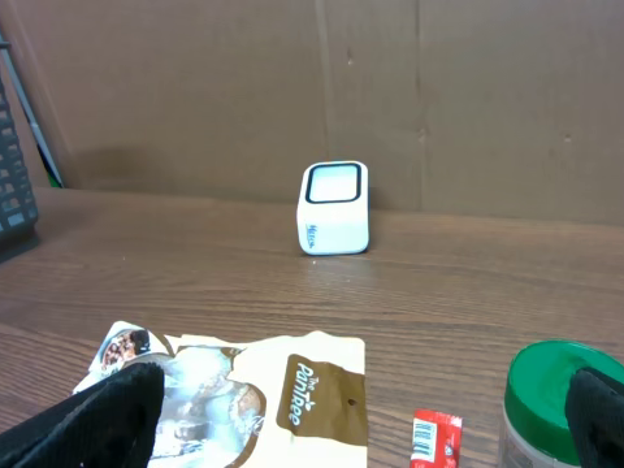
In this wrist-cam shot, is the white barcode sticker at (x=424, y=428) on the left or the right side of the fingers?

Right, no doubt.

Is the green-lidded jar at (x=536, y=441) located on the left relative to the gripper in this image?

No.

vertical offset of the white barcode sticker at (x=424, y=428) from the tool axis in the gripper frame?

Move 17.2 centimetres down.

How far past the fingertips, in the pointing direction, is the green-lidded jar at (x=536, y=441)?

6.4 centimetres forward.

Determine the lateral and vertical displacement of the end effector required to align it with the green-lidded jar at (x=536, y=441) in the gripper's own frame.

Go 7.8 centimetres right and 9.7 centimetres down.

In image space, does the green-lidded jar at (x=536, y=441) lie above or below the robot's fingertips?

The green-lidded jar at (x=536, y=441) appears below the robot's fingertips in the 2D image.

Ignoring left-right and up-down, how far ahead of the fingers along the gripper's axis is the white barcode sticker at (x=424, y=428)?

13.6 centimetres ahead.

